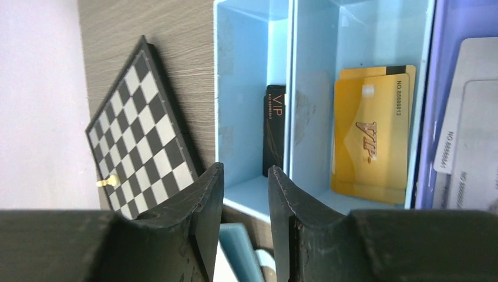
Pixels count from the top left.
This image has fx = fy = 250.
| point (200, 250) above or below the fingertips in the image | below |
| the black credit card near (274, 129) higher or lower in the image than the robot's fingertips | higher |
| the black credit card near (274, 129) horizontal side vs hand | right |
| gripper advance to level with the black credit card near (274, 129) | 9.0cm |
